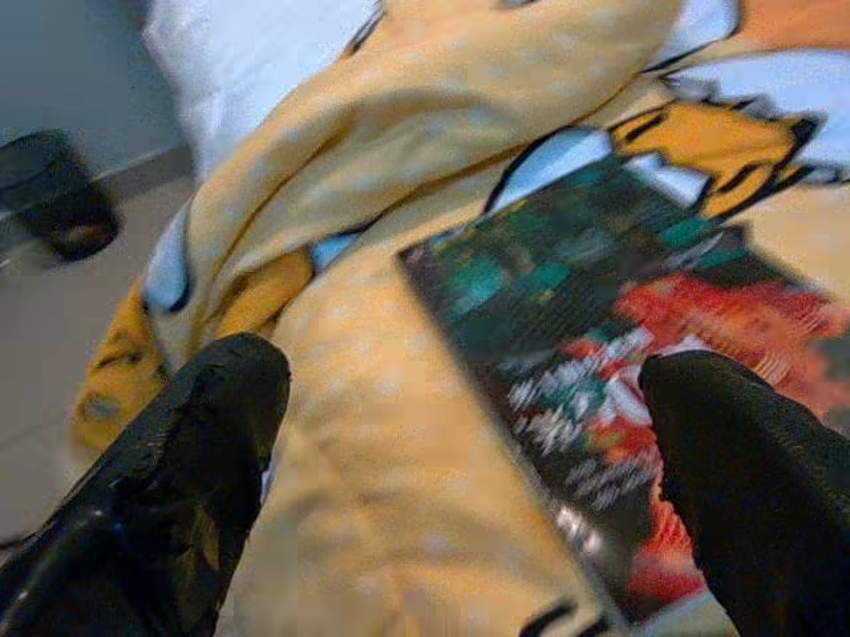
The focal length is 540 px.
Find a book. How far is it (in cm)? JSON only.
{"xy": [586, 279], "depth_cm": 24.2}
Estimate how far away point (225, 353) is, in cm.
8.7
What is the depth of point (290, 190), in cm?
29.4
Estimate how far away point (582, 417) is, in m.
0.199
